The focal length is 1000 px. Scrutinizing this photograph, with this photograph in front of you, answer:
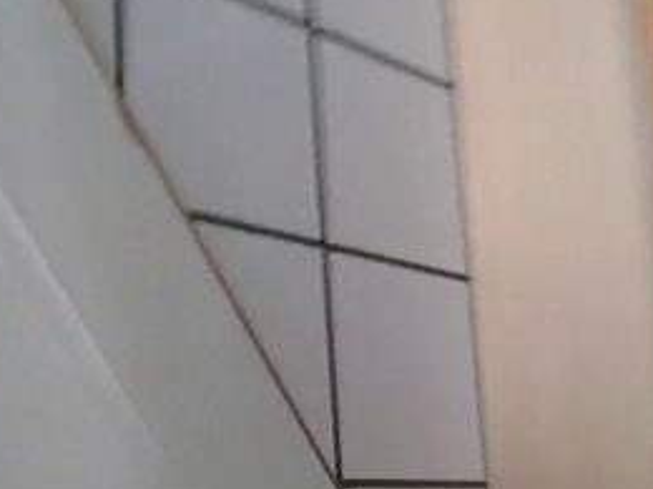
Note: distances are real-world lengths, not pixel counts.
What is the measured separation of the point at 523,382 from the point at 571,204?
0.083 meters

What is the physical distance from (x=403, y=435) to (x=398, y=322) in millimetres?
51

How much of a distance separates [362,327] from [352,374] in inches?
0.92

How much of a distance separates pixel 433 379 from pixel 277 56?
15.7cm

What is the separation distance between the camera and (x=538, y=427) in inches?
17.60

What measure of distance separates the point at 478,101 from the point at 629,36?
0.264ft

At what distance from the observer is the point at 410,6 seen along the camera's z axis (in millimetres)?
514

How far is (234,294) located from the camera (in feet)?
1.249

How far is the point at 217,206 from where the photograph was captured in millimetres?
386

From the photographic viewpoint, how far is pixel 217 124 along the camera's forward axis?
15.69 inches

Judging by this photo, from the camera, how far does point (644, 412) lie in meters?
0.414

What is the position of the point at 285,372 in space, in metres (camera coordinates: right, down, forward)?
(-0.016, 0.051, 0.388)

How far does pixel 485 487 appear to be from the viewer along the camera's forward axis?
18.06 inches

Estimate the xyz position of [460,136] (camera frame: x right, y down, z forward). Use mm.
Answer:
(67, -52, 513)

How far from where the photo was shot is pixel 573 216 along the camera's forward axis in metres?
0.457

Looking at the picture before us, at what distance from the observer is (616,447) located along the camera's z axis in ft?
1.373

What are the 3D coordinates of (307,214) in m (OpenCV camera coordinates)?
(-0.008, -0.012, 0.421)
